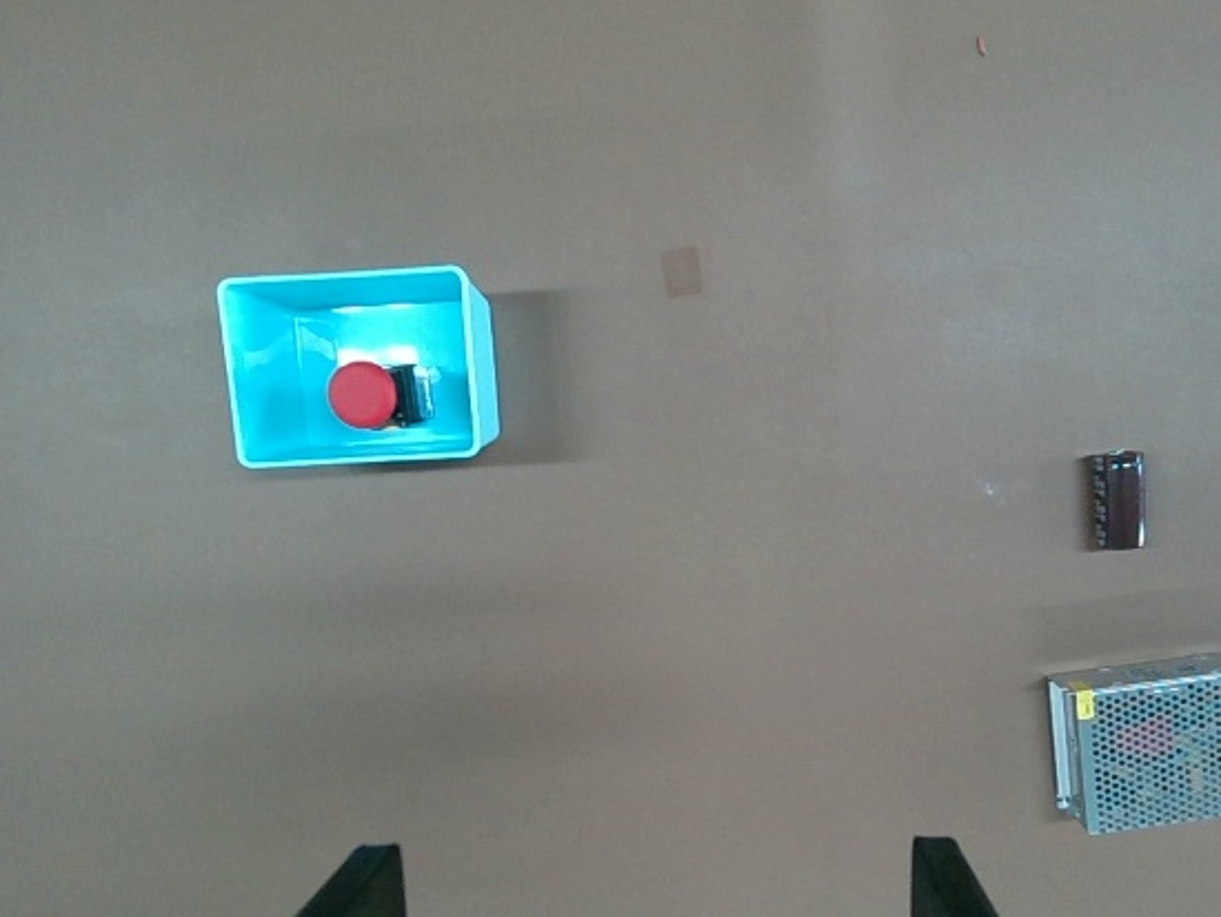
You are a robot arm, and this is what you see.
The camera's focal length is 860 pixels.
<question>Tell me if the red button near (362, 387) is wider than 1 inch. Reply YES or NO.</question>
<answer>YES</answer>
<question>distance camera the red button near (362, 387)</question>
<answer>49.0 centimeters</answer>
